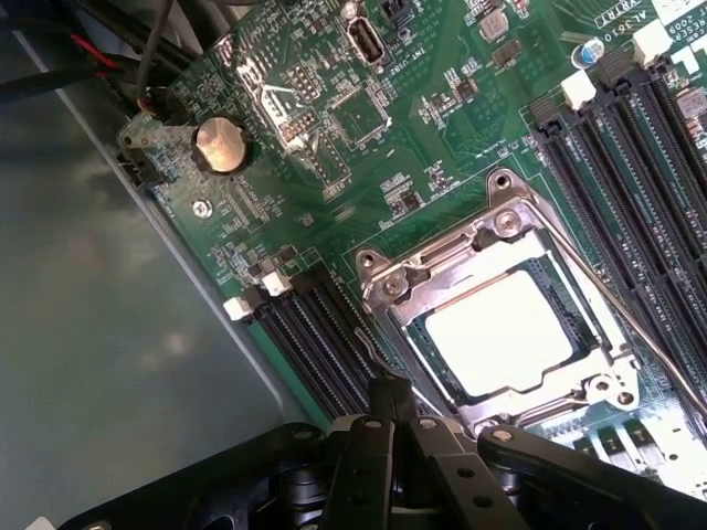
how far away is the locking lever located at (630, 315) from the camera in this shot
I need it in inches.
5.8

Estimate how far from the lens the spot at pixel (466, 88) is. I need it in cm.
14.1

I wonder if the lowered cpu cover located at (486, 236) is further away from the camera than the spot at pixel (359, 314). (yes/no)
no

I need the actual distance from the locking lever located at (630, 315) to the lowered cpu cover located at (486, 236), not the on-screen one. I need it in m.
0.056

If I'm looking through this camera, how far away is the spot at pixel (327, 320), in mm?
175

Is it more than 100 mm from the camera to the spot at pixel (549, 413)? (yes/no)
yes

